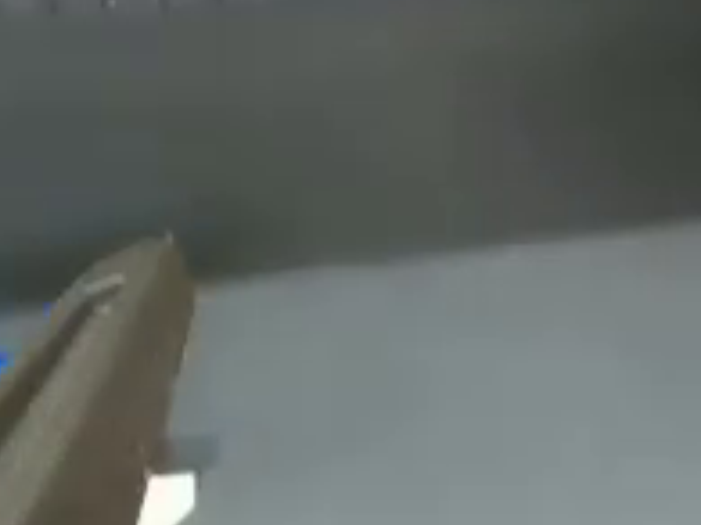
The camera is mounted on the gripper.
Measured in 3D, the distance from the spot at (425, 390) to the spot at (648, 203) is 117 mm.
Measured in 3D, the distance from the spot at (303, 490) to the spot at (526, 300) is 106 mm.
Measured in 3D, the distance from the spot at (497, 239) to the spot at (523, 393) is 71 mm.
